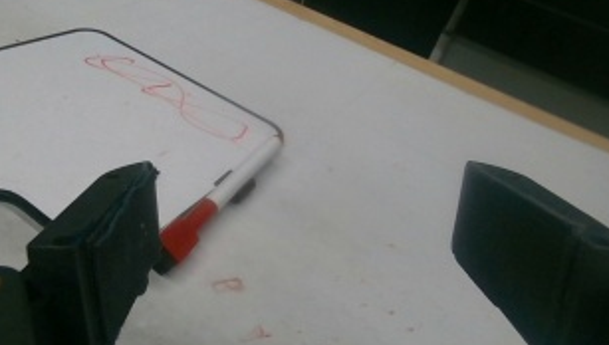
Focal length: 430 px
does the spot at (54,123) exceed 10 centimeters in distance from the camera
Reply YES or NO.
YES

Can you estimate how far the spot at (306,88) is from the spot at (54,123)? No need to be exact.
~20 centimeters

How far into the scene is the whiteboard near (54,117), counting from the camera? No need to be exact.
~25 centimeters

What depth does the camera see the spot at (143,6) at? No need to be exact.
~42 centimeters

